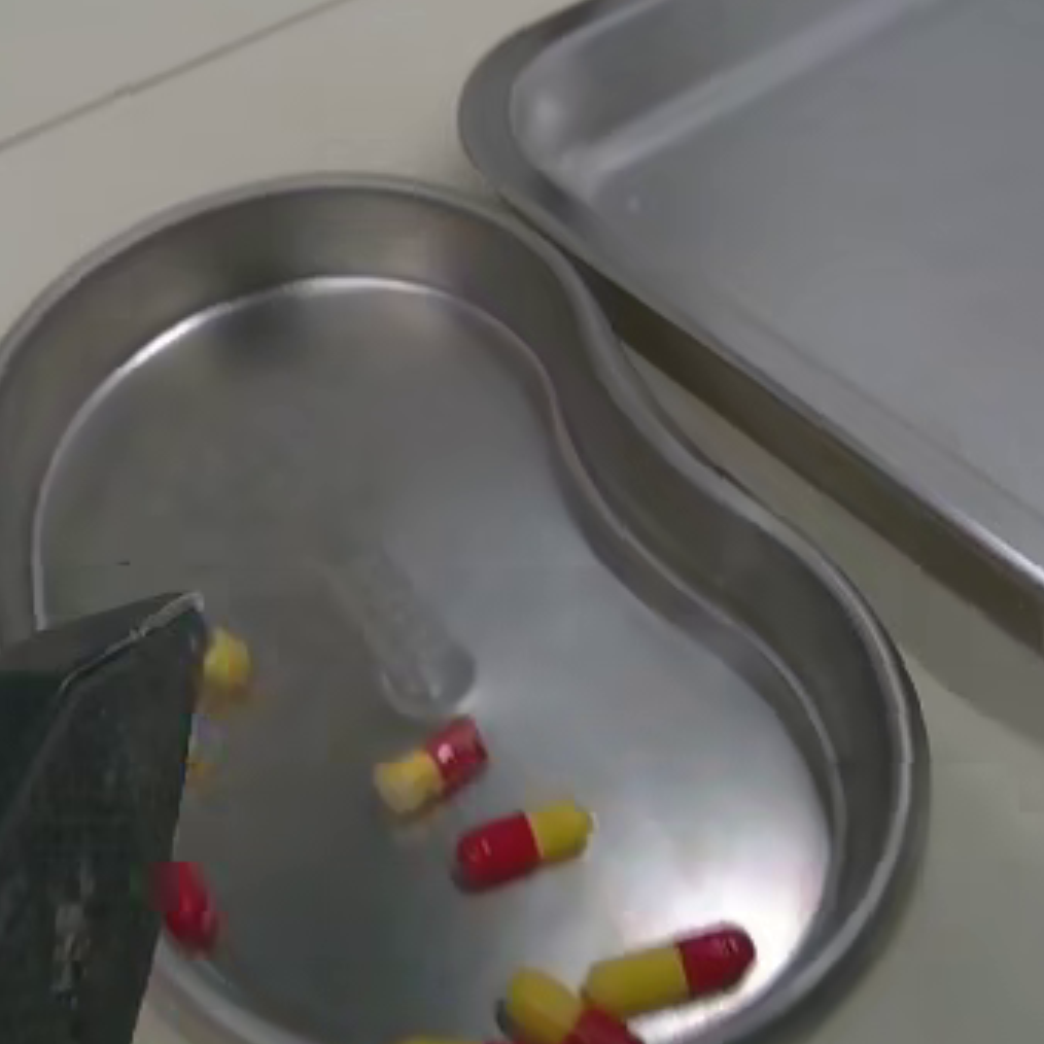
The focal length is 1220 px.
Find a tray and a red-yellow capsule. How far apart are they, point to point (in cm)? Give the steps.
Tray: at (344, 409), depth: about 21.2 cm
Red-yellow capsule: at (705, 962), depth: about 15.0 cm
Offset across the image: about 9.1 cm
Depth offset = 21.2 - 15.0 = 6.2 cm
Total distance = sqrt(offset across the image^2 + depth offset^2) = sqrt(9.1^2 + 6.2^2) = 11.0 cm
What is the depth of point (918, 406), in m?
0.221
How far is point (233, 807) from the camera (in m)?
0.166
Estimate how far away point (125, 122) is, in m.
0.273
